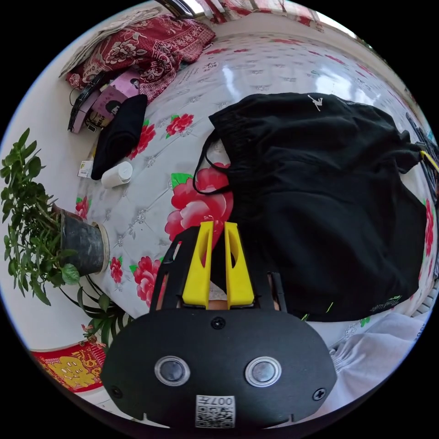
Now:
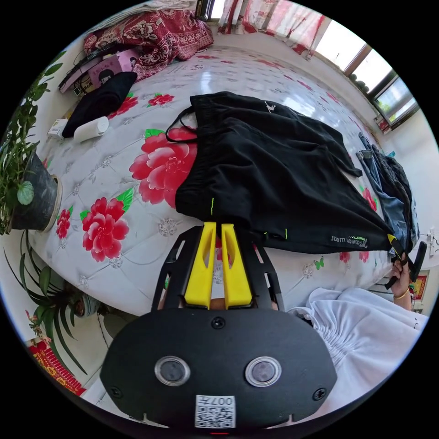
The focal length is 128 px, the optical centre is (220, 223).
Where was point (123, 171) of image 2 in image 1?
[159, 231]
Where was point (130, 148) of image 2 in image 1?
[159, 202]
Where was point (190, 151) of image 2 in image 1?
[226, 204]
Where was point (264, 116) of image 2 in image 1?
[318, 131]
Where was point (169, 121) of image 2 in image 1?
[195, 160]
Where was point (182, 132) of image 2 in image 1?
[213, 175]
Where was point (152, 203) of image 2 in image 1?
hidden
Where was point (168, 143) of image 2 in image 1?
[198, 196]
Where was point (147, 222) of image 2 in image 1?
hidden
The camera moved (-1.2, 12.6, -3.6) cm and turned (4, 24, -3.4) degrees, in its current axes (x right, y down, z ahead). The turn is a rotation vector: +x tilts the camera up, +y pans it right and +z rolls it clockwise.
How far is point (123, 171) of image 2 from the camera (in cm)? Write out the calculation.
Same point in image 1: (159, 231)
Lens distortion: too large to triangulate
Depth by eye ≈ 20.4 cm
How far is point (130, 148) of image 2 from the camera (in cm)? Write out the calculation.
Same point in image 1: (159, 202)
Lens distortion: too large to triangulate
Depth by eye ≈ 21.3 cm
